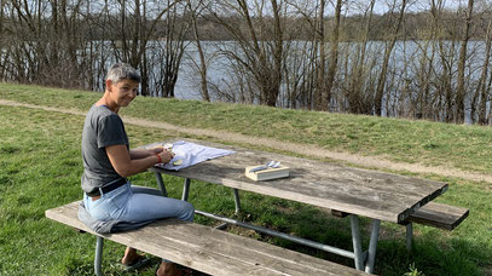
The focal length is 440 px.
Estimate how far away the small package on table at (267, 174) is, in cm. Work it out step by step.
Endpoints: (244, 174), (289, 173)
Actual span ≈ 33.2 cm
Apparent span = sqrt((289 - 244)^2 + (174 - 173)^2) = 45 px
Distance = focal length * actual span / apparent span = 440 * 33.2 / 45 = 324.6 cm
